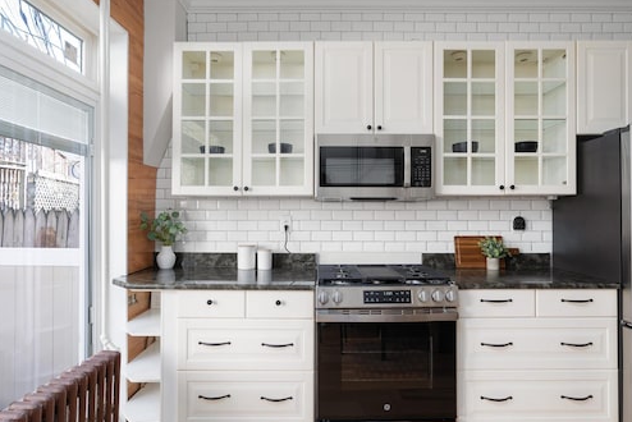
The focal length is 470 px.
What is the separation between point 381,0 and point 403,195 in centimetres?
145

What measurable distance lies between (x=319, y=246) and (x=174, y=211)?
3.43ft

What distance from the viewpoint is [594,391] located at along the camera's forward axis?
2653 mm

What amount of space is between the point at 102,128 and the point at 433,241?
2.26m

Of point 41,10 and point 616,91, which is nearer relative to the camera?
point 41,10

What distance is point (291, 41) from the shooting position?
320 cm

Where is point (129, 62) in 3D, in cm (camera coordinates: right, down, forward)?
(-117, -94, 295)

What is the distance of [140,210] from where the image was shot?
311cm

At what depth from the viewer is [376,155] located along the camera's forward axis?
117 inches

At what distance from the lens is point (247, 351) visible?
263 cm

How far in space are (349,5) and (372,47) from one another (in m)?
0.57

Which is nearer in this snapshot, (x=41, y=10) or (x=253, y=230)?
(x=41, y=10)

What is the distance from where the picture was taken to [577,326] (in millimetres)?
2649

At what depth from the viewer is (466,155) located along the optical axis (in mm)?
3012

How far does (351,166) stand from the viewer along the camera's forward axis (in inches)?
117

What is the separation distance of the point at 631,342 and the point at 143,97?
10.7 feet

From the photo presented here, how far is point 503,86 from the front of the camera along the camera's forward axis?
2990 mm

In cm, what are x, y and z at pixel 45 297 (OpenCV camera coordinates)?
(-132, 42, 231)

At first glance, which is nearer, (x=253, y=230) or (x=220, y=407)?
(x=220, y=407)

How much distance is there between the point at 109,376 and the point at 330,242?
1.66m

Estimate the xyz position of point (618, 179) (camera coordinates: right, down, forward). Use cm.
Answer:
(166, -17, 256)
